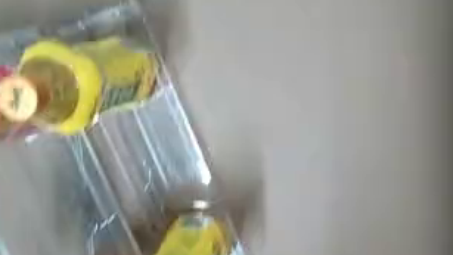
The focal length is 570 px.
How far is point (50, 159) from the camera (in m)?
0.613
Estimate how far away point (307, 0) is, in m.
0.555
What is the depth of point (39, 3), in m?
0.571
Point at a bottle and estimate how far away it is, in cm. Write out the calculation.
Pixel: (62, 86)
Edges: (75, 46), (78, 130)
Size in pixels = √((78 − 75)² + (130 − 46)²) = 84 px
Real size ≈ 6.2 cm
Distance = focal length × real size ÷ size in pixels = 570 × 6.2 ÷ 84 = 42.1 cm
